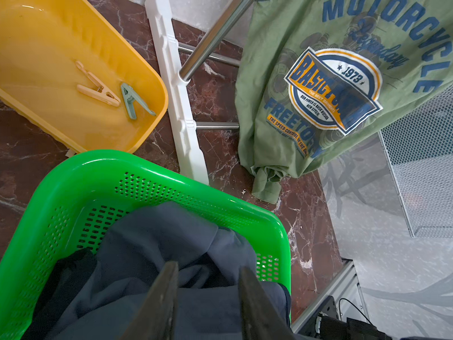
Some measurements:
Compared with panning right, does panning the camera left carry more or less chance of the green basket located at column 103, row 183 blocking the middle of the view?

more

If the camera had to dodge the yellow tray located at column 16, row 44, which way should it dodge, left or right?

right

